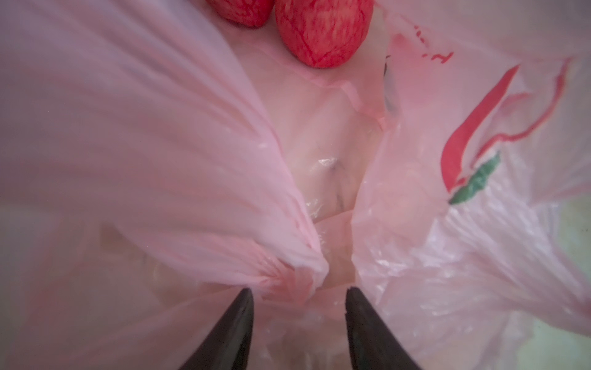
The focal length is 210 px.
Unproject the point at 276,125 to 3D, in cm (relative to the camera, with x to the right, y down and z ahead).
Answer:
(-1.4, -3.7, 14.4)

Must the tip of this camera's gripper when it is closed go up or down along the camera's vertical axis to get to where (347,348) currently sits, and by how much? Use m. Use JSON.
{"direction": "down", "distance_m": 0.037}

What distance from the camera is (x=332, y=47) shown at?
140mm

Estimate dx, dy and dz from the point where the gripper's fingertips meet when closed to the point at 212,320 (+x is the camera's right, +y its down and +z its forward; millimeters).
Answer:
(-46, 20, 18)

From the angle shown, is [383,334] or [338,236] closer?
[383,334]

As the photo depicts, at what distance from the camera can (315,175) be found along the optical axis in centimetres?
13.8

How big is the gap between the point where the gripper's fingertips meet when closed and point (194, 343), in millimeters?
62

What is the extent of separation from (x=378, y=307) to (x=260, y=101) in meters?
0.14

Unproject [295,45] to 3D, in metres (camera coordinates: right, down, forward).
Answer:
(-0.001, -0.091, 0.146)

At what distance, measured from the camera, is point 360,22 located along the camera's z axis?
13.3 cm

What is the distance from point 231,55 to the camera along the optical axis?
15.4cm

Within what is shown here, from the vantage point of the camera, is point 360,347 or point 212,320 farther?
point 212,320

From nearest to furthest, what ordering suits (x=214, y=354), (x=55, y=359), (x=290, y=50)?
1. (x=214, y=354)
2. (x=55, y=359)
3. (x=290, y=50)

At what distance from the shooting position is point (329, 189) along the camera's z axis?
5.40 inches

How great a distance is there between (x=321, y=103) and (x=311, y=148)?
0.118 feet

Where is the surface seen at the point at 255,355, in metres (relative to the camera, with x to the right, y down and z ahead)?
(-0.022, 0.086, 0.111)

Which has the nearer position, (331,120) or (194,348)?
(194,348)

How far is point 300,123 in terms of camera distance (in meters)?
0.15

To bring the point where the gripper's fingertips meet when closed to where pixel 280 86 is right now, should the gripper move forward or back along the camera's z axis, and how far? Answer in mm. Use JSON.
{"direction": "forward", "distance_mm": 59}

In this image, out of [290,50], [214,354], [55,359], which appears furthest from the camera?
[290,50]

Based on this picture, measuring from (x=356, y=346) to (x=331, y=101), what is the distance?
13.9cm

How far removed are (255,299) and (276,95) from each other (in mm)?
127

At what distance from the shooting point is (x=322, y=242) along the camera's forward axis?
0.13m

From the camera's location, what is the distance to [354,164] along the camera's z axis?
14.4 centimetres

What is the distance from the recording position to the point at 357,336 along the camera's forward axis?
75 mm

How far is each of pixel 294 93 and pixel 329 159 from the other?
0.176 ft
